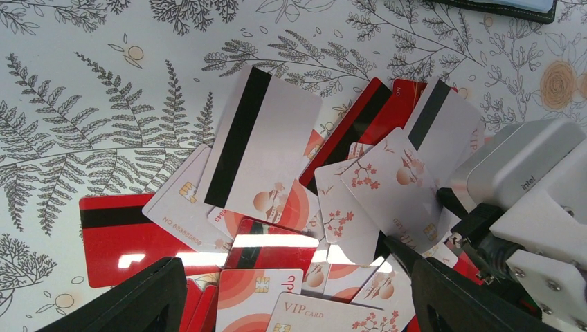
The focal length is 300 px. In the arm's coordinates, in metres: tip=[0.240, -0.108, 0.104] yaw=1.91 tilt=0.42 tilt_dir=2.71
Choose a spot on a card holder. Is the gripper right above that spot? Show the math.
Card holder: pixel (543, 17)
Going straight down, the gripper lands at: (255, 200)
Error right in the picture ~ 0.218 m
Error up in the picture ~ 0.123 m
Picture right, in the arm's axes = (cos(yaw), sin(yaw)) = (cos(1.91), sin(1.91)) = (-0.333, 0.943)
Picture up, in the arm's axes = (-sin(yaw), cos(yaw)) = (-0.943, -0.333)
Move = error right * picture right + error up * picture up = 0.218 * (-0.333, 0.943) + 0.123 * (-0.943, -0.333) = (-0.189, 0.165) m
Target = tip + move = (0.240, -0.108) + (-0.189, 0.165) = (0.051, 0.057) m
Length of the move = sqrt((-0.189)**2 + 0.165**2) = 0.251 m
Lined up (within 0.02 m)? 0.251 >= 0.02, so no
